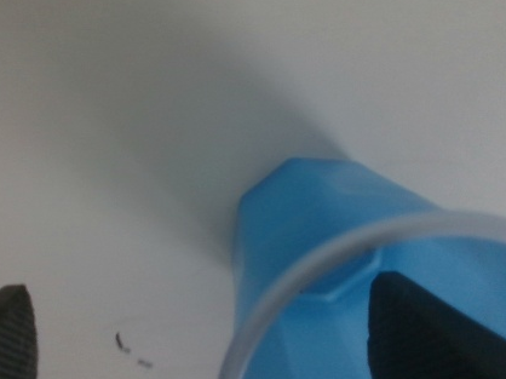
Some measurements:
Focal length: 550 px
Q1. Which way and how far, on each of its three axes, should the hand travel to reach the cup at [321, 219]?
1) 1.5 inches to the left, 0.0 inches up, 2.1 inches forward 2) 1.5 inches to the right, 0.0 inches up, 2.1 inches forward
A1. 2

